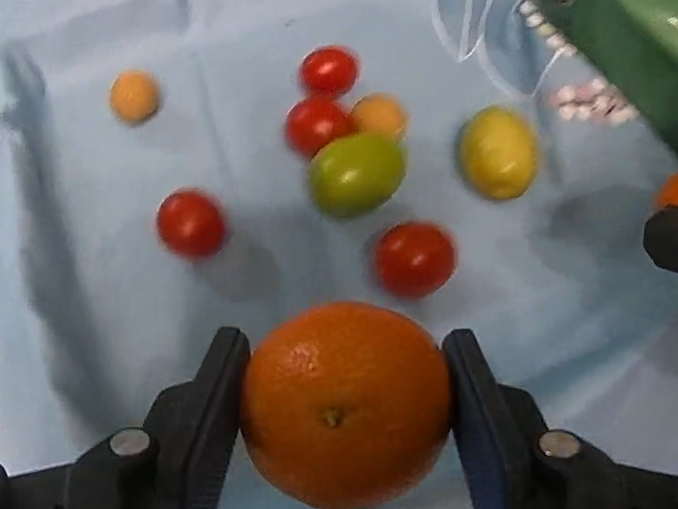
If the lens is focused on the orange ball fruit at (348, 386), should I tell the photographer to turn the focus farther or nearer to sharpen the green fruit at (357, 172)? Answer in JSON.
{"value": "farther"}
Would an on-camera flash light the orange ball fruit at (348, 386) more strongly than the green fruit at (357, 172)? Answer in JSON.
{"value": "yes"}
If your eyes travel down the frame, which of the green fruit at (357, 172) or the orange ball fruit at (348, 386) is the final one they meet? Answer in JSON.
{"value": "the orange ball fruit"}
